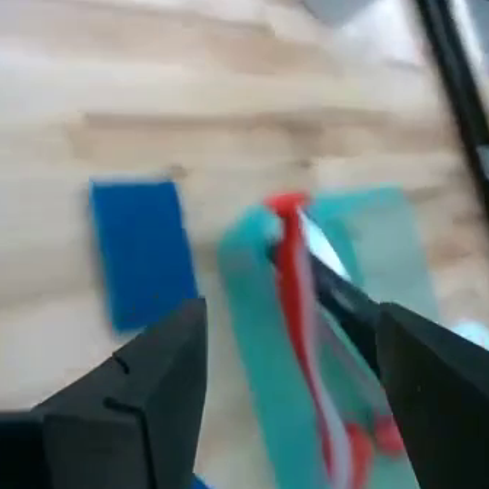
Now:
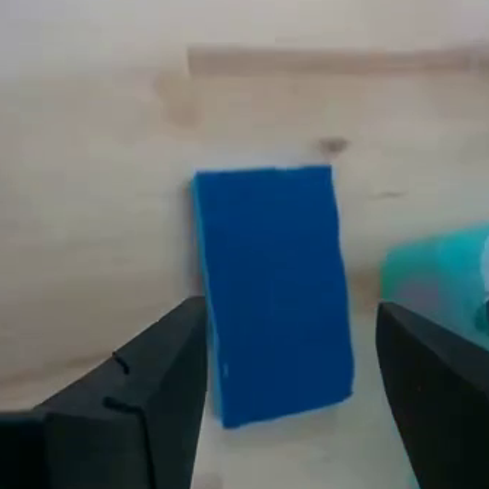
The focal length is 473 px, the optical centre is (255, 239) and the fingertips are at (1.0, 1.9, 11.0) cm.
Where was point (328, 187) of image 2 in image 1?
[174, 195]
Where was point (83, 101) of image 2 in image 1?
[18, 140]
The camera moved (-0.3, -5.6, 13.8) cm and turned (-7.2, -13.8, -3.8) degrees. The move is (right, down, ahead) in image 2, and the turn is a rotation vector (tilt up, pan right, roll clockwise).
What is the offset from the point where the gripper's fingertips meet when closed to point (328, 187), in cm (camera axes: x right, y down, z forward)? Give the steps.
In image 1: (174, 195)
Lens distortion: small
Corrected for the turn = (174, 195) rotated by (7.2, 13.8, 3.8) degrees = (293, 133)
Shift in y = 133 - 187 = -54 px
Pixels from centre = 133 - 239 = -106 px
Depth = (focal length * move down - pixels from centre * move ahead) / shift = (473 * (-5.6) - (-106) * 13.8) / (-54) = (-2648.8 - (-1462.8)) / (-54) = -1186 / (-54) = 22.0 cm
Right of the camera = (x - centre x) * depth / focal length = (328 - 255) * 22.0 / 473 = 3.4 cm
Down from the camera = (y - centre y) * depth / focal length = (187 - 239) * 22.0 / 473 = -2.4 cm
Offset = (right, down, depth) - fingertips = (3.4, -2.4, 22.0) - (1.0, 1.9, 11.0) = (2.4, -4.3, 11.0) cm
Between the fingers? no
